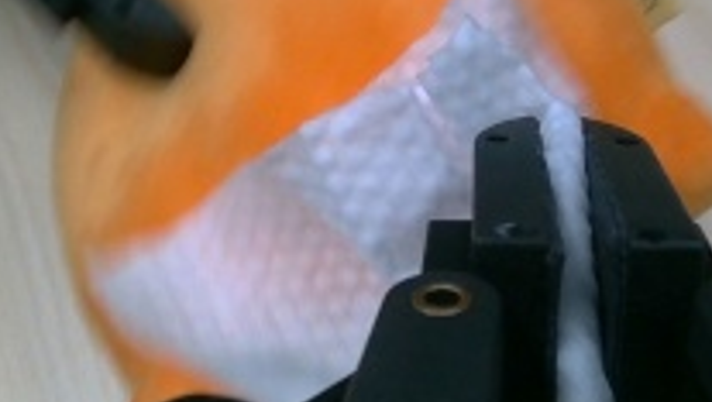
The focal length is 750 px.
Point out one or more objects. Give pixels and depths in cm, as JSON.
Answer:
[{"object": "white wet wipe", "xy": [376, 176], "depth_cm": 10.7}, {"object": "plush toy", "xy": [307, 1], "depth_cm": 13.4}]

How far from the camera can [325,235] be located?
0.11m

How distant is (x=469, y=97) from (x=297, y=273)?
36mm

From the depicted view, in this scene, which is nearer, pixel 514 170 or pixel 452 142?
pixel 514 170

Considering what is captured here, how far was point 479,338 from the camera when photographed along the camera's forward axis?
6.4 centimetres

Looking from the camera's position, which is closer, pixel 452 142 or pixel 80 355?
pixel 452 142

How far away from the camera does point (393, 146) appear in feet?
0.36

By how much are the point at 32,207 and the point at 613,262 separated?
0.628 feet

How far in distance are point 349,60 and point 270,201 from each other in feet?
0.09

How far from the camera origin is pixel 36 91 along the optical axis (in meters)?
0.26

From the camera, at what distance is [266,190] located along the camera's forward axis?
0.11m

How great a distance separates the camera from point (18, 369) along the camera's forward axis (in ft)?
0.66

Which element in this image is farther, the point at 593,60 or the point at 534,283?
the point at 593,60

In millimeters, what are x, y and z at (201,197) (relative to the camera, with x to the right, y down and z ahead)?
(-23, -1, 122)

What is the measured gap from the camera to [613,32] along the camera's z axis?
0.398ft

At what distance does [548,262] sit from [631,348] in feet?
0.04

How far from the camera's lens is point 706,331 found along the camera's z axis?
63mm

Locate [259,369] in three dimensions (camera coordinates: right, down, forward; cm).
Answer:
(-1.2, 2.2, 10.4)
